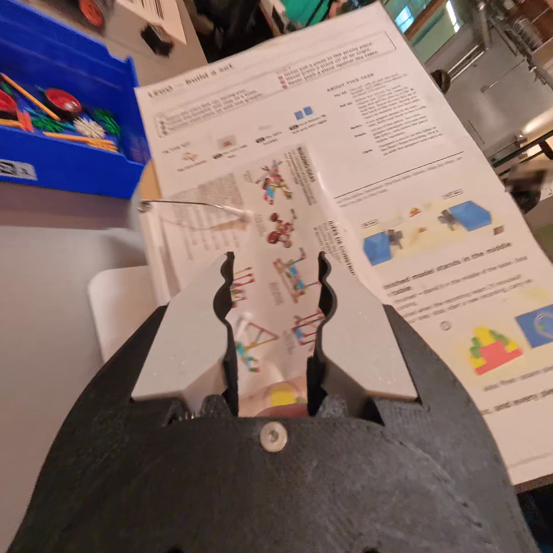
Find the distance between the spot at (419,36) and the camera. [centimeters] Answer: That's 474.3 centimeters.
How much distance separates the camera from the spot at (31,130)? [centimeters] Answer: It's 32.9 centimeters away.
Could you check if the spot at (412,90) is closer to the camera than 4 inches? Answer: No
